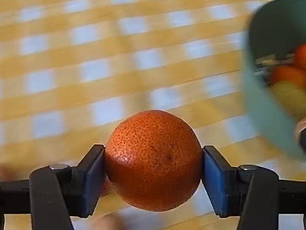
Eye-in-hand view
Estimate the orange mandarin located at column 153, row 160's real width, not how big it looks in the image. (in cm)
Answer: ~4.2 centimeters
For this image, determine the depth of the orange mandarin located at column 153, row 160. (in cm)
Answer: ~13.1 centimeters
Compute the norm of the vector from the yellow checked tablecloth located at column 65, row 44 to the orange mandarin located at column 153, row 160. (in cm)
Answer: ~28.7 centimeters
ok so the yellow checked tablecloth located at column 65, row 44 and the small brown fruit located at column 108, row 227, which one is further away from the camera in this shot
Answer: the yellow checked tablecloth
